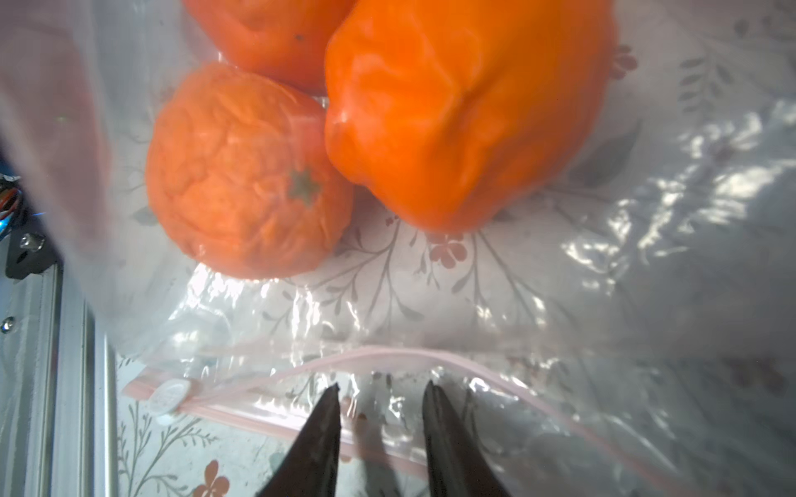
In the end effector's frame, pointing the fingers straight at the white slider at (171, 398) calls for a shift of 102mm to the left and 31mm down.
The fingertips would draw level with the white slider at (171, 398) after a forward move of 23mm.
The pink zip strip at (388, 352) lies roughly 16mm from the fingertips.
